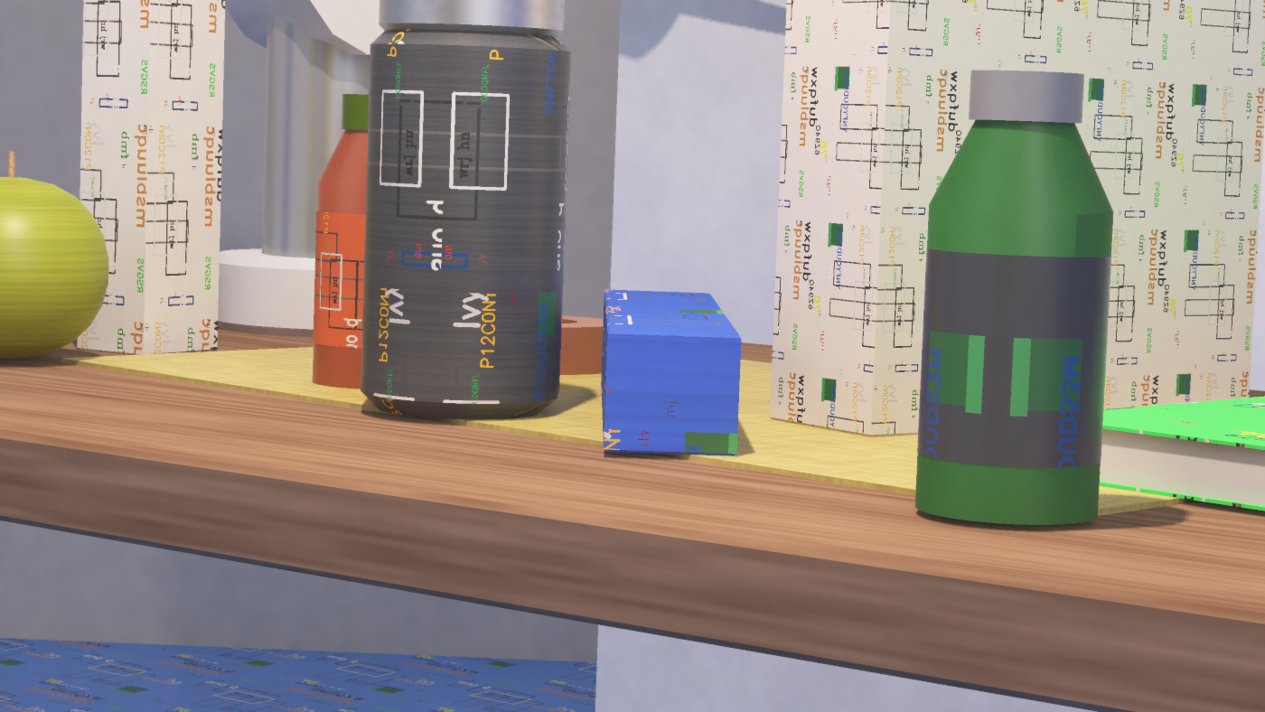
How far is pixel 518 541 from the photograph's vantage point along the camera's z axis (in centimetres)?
69.7

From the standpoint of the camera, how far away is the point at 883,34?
86.1 cm

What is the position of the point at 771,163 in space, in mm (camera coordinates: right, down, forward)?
(81, -113, 1536)

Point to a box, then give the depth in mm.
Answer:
(669, 374), 804 mm

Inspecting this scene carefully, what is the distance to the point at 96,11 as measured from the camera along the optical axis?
108.4 centimetres

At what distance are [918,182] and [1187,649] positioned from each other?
0.31 metres

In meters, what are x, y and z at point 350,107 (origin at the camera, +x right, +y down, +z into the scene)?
(-0.104, -0.092, 0.969)

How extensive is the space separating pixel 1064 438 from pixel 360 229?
1.159ft

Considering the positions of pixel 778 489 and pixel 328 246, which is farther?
pixel 328 246

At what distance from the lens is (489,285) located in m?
0.87

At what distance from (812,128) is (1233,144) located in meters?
0.17

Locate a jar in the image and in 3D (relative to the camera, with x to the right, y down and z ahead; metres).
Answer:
(465, 208), at (-0.055, -0.049, 0.867)

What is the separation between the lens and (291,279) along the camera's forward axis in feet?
3.93

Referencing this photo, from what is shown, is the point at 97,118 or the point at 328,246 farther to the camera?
the point at 97,118

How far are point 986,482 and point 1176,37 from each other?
309mm

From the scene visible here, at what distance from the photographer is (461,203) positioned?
0.87 m

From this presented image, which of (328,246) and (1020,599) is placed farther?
(328,246)

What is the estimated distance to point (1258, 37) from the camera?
0.96 m

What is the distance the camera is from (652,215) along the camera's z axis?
5.207 ft
